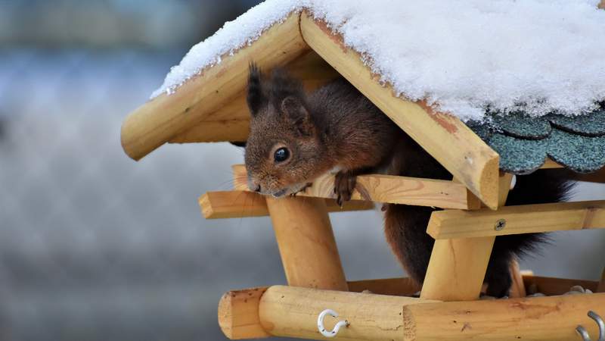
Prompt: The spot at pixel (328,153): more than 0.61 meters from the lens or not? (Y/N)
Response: Y

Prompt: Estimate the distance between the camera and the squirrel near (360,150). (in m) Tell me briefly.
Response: Close to 0.768 meters.

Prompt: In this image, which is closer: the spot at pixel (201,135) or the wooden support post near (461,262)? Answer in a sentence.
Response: The wooden support post near (461,262) is closer.

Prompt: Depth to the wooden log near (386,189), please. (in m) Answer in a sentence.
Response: The camera is 0.716 meters from the wooden log near (386,189).

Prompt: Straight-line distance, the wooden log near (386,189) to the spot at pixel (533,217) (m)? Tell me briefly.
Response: Looks like 0.086 meters.

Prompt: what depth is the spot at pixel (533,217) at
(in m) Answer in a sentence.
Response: Its depth is about 0.668 meters.

